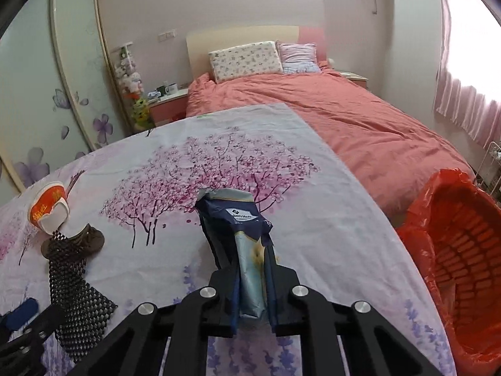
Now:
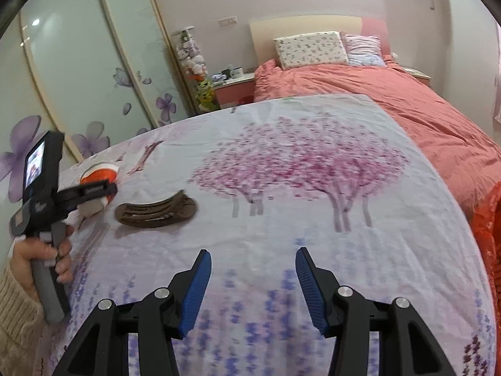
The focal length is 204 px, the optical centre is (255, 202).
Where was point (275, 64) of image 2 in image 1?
[208, 78]
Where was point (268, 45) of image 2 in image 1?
[203, 59]
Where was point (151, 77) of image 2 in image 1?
[88, 98]
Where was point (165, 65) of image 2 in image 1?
[103, 84]
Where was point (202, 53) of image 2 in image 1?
[138, 70]
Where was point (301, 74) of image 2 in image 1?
[234, 86]
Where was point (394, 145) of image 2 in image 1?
[303, 153]
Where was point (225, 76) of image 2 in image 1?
[160, 93]
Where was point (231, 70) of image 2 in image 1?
[166, 87]
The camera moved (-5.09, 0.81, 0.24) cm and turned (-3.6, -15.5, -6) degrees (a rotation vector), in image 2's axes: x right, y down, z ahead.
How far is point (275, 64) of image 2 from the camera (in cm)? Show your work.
Match in image 1: (208, 78)
Lens distortion: too large to triangulate
Depth by eye: about 158.7 cm
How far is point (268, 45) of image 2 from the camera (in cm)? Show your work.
Match in image 1: (203, 59)
Lens distortion: too large to triangulate
Depth by eye: about 157.4 cm
